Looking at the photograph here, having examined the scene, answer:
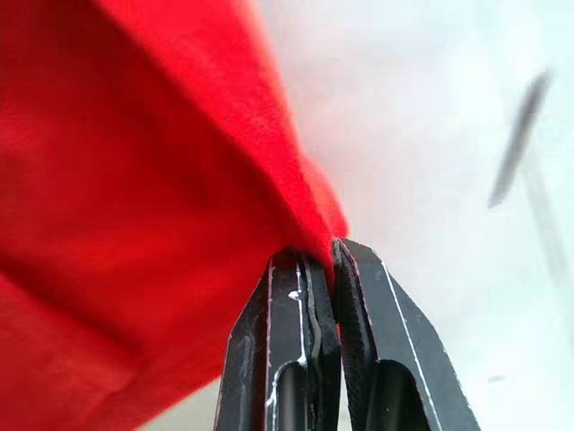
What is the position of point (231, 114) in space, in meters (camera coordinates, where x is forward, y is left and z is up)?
(0.073, 0.012, 0.021)

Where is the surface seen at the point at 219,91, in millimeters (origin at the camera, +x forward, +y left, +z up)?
(73, 14, 25)

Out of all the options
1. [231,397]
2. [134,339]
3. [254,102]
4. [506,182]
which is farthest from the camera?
[506,182]

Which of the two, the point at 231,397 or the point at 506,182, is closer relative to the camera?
the point at 231,397

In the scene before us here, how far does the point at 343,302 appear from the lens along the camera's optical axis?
2.98 inches

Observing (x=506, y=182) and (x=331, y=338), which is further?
(x=506, y=182)

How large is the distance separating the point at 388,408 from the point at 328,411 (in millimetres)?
11

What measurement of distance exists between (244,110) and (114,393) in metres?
0.10

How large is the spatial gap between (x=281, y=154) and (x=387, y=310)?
0.126ft

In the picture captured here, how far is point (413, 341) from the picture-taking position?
6.2 cm

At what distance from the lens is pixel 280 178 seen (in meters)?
0.08

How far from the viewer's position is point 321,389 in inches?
2.48

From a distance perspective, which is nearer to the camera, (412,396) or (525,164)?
(412,396)

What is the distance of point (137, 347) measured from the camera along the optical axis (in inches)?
4.55

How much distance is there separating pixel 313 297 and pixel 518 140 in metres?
0.14

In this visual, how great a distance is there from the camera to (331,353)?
0.210 ft

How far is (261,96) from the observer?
0.08m

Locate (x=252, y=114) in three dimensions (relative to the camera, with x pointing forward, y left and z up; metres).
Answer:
(0.075, 0.008, 0.021)

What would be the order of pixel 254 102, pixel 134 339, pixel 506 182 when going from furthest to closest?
pixel 506 182 > pixel 134 339 > pixel 254 102

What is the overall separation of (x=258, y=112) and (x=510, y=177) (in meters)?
0.13

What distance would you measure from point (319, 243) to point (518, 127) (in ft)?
0.41

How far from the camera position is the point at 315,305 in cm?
7.0

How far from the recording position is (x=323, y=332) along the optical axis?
0.216 ft
